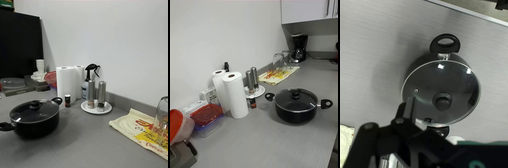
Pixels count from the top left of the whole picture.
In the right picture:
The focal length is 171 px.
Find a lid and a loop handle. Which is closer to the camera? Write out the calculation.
Lid: pixel (441, 85), depth ≈ 52.0 cm
Loop handle: pixel (436, 48), depth ≈ 46.9 cm
Comparison: 46.9 < 52.0
Closer to the camera: loop handle
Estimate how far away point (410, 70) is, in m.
0.594
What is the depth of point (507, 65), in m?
0.616
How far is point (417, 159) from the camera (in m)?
0.096
